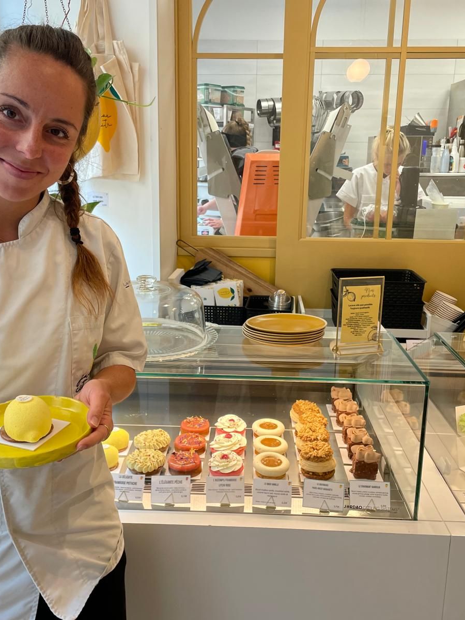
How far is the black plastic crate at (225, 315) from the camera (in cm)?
332.0
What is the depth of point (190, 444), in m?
1.868
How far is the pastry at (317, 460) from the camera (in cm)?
172.2
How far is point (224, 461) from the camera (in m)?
1.734
